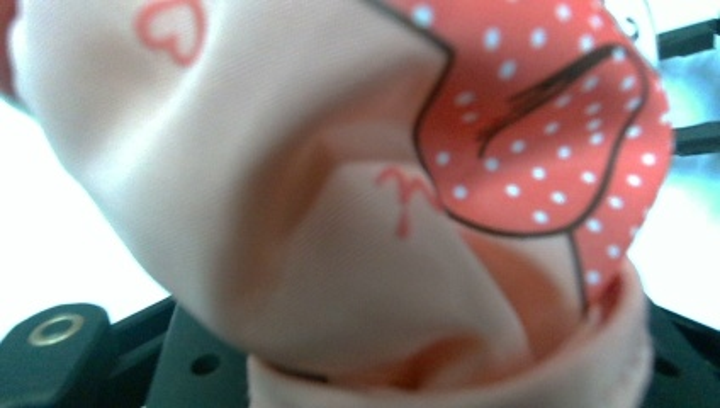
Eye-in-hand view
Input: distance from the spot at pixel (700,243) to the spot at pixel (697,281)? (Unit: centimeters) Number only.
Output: 3
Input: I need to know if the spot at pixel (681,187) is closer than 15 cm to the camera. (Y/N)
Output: N
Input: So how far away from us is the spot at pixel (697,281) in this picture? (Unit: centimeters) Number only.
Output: 25
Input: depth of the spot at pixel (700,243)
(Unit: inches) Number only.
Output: 10
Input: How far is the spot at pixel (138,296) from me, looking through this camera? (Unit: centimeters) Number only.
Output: 23
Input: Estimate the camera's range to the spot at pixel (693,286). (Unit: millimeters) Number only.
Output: 245
